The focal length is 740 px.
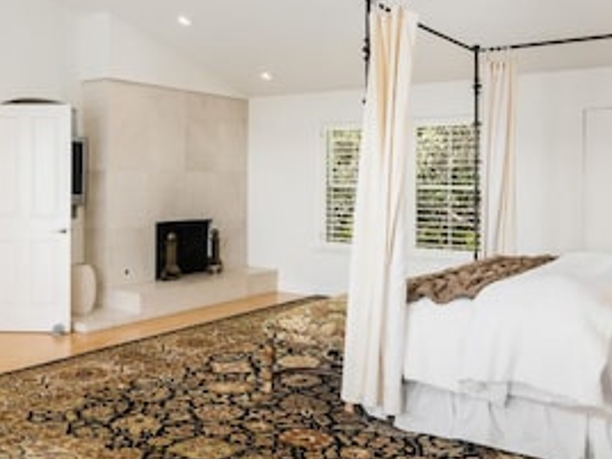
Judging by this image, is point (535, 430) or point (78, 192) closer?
point (535, 430)

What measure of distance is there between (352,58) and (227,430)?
4453 millimetres

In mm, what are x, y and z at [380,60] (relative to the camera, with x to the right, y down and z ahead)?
(398, -950, 4226)

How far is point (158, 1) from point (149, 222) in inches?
89.7

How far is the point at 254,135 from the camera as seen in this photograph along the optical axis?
910cm

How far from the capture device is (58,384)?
4.66 meters

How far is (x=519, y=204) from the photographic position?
7.65m

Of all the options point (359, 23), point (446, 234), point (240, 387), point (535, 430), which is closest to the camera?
point (535, 430)

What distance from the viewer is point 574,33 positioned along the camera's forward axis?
251 inches

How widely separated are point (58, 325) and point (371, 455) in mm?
3476

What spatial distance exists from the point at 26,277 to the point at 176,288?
161 centimetres

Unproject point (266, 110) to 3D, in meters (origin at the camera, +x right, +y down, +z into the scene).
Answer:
(-0.51, -1.45, 9.01)

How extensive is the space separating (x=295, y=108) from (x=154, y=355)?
4185 mm

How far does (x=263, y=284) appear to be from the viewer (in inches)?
343

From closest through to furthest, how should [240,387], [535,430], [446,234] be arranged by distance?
[535,430]
[240,387]
[446,234]

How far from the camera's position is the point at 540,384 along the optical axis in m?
3.67

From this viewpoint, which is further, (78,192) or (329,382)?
(78,192)

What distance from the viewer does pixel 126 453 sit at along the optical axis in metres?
3.59

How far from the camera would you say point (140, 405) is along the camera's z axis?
432 centimetres

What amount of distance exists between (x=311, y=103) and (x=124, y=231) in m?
2.78

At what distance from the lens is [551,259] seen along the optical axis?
5.51m

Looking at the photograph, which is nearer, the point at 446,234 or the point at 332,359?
the point at 332,359

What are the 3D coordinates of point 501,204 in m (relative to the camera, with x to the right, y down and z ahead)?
(1.50, -0.21, 6.18)
